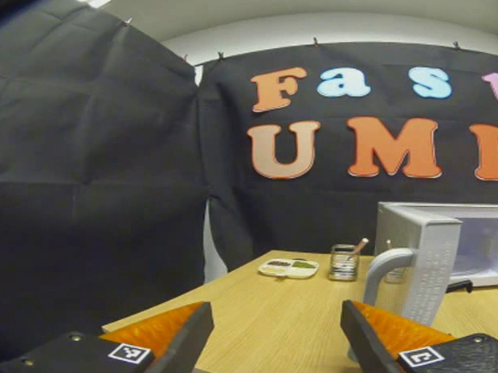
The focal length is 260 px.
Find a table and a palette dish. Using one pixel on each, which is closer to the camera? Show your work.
Table: pixel (256, 322), depth ~ 41.7 cm
Palette dish: pixel (288, 267), depth ~ 74.0 cm
Depths: 41.7 < 74.0
Closer to the camera: table
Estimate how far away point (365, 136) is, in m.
0.945
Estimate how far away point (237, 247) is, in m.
1.218
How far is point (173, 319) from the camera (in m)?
0.116
